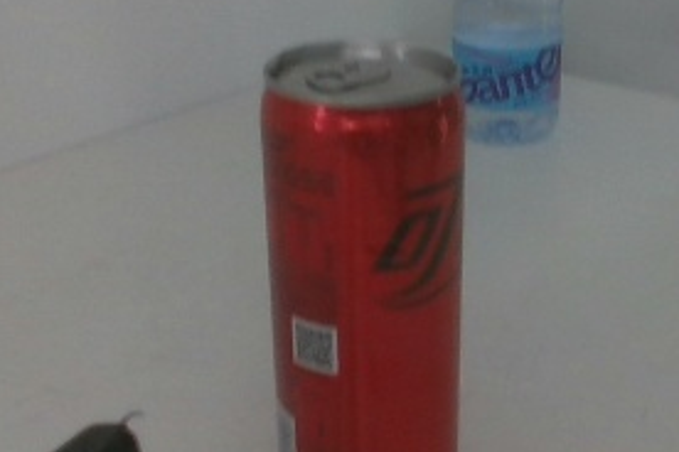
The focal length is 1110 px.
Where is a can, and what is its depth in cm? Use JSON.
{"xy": [362, 101], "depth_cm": 27.5}
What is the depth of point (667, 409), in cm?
41.3
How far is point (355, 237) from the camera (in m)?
0.290
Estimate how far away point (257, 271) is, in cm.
50.7
